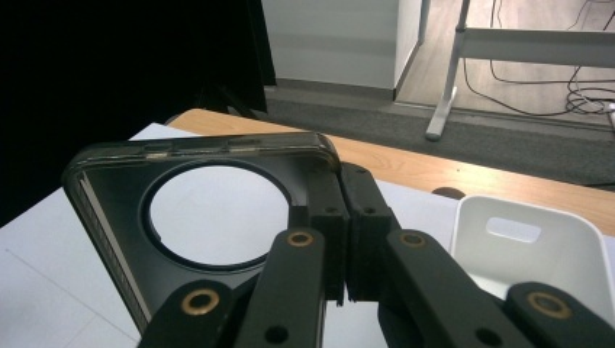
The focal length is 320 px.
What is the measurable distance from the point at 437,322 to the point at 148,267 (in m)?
0.122

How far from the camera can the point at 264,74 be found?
6.889 feet

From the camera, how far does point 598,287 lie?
0.216m

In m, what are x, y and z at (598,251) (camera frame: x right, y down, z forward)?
(0.209, 0.056, 0.225)

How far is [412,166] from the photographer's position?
1.566 feet

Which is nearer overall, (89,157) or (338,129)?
(89,157)

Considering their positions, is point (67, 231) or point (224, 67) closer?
point (67, 231)

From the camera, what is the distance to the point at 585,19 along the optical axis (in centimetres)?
216.5

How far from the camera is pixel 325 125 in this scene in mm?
1739

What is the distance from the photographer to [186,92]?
4.950 feet

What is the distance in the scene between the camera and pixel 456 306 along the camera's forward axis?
5.1 cm

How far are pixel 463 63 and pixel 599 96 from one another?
2.370 feet

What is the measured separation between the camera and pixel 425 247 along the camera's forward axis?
67 millimetres

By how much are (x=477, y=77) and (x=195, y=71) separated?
5.381ft

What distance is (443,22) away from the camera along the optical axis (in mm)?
2742

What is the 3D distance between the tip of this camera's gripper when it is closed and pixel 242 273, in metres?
0.067

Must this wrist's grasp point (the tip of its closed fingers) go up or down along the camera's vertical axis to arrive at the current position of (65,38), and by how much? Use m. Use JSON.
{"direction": "up", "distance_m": 0.434}

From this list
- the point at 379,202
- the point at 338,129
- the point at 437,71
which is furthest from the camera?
the point at 437,71

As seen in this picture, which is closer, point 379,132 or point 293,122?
point 379,132

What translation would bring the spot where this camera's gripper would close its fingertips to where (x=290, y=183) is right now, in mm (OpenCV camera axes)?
(-14, -3, 1)

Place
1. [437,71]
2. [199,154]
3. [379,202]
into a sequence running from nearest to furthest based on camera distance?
[379,202]
[199,154]
[437,71]

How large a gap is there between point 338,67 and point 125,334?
179.0cm

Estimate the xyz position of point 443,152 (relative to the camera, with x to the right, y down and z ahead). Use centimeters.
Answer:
(63.4, -9.6, 146.3)

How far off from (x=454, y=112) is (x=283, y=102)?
991 mm

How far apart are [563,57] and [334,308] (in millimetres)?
1684

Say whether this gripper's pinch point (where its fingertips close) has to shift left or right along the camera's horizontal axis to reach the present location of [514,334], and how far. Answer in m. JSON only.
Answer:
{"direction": "right", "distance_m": 0.022}

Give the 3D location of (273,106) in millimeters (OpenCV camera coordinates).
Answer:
(-205, -414, 1953)
